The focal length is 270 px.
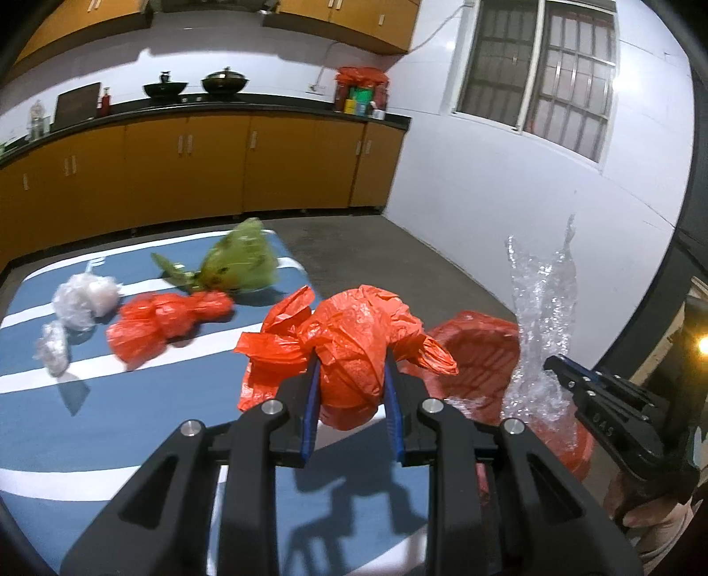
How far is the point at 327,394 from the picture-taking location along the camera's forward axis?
0.100 m

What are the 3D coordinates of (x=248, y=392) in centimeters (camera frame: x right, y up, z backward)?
(-4.9, -4.8, -11.5)

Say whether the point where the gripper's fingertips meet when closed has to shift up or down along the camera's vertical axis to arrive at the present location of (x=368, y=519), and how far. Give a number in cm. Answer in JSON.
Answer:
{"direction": "down", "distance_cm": 13.5}

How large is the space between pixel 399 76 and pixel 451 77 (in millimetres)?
518

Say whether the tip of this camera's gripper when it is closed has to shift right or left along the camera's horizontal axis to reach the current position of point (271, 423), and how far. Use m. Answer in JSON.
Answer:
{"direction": "left", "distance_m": 0.022}

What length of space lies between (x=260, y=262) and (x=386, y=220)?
76.82 inches

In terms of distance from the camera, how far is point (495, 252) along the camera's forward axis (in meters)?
1.436

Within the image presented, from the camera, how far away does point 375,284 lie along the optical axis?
53.03 inches

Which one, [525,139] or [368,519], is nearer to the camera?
[368,519]

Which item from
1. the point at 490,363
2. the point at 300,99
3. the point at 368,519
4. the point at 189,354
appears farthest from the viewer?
the point at 300,99

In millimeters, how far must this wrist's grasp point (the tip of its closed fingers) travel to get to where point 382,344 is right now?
28

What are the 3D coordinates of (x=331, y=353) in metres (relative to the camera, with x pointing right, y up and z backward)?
(-0.008, -0.024, -0.102)

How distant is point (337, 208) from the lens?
76.99 inches

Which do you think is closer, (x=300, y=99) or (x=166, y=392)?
(x=166, y=392)

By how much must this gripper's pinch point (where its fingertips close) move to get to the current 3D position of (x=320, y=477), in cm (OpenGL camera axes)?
(-2.4, -10.9, -4.1)

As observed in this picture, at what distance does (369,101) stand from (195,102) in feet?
4.309

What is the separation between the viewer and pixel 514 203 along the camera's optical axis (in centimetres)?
126.4

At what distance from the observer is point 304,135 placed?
148.0cm

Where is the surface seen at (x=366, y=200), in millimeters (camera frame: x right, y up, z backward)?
(109, 687, -2038)

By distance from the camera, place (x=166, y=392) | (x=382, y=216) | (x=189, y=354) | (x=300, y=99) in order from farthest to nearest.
1. (x=382, y=216)
2. (x=300, y=99)
3. (x=189, y=354)
4. (x=166, y=392)

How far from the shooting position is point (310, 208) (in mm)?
1890

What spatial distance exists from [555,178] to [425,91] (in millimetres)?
1150

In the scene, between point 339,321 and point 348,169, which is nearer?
point 339,321

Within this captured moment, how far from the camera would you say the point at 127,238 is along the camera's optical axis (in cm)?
121.8

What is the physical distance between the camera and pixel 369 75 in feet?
5.554

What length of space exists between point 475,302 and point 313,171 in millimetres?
1299

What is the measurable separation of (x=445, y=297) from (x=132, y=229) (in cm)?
189.4
